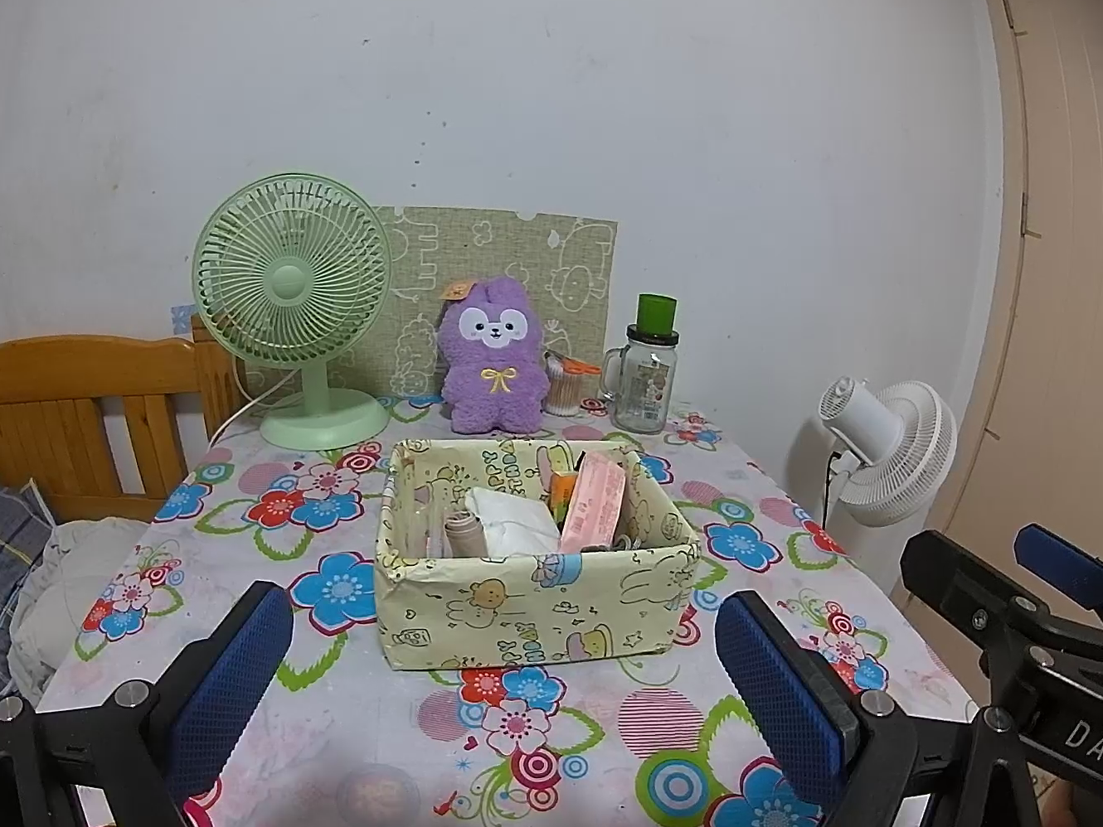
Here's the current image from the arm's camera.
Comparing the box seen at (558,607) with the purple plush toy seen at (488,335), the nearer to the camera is the box.
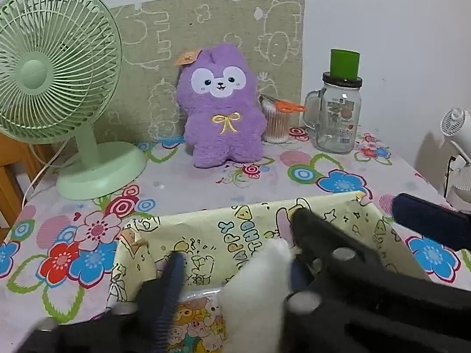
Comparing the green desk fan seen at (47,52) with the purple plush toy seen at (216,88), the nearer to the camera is the green desk fan.
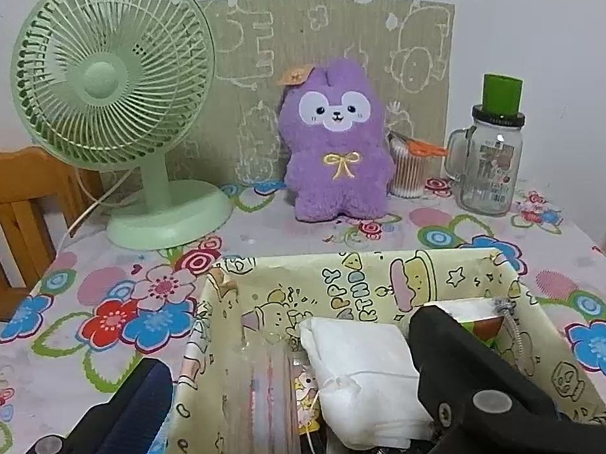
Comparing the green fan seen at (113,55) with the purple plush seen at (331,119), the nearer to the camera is the green fan.
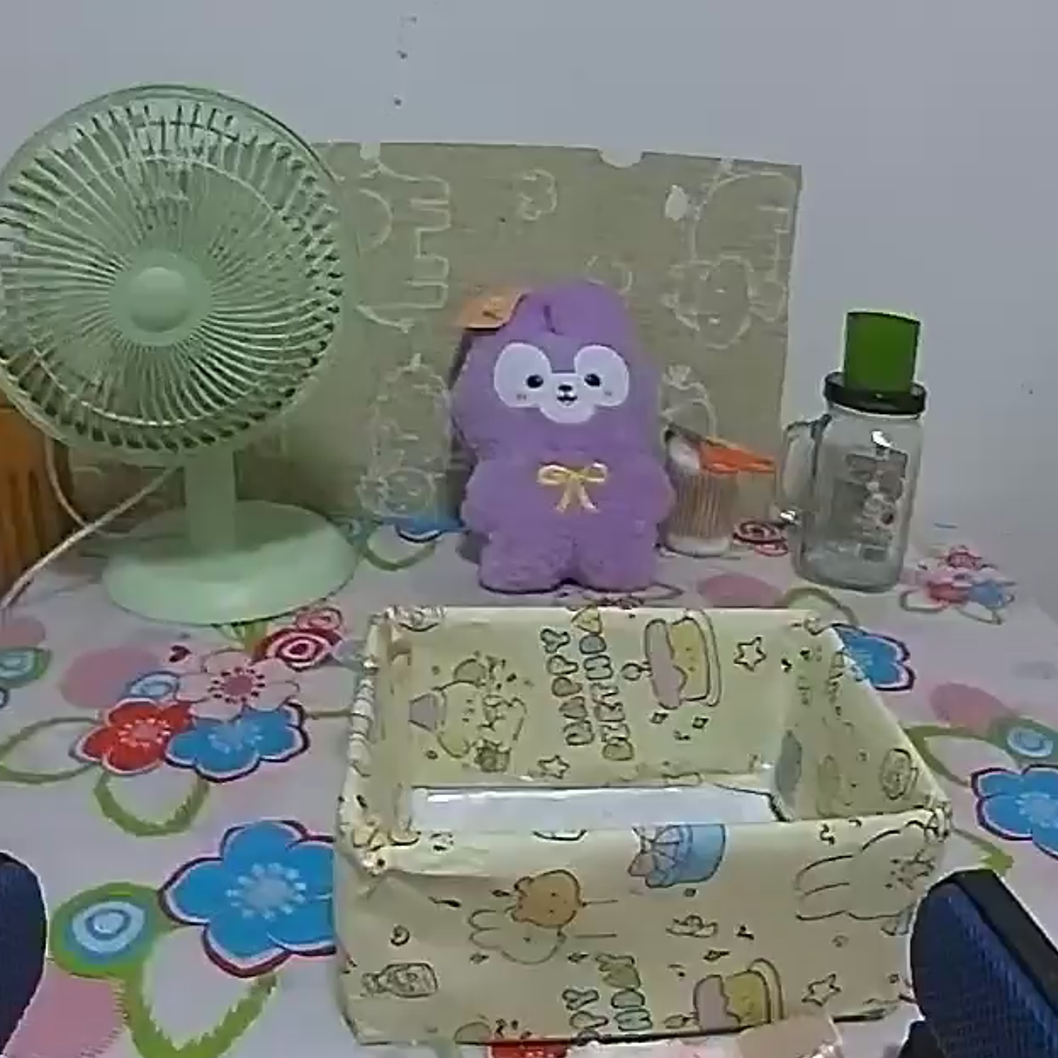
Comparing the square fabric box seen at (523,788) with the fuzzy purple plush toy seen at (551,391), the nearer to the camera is the square fabric box.
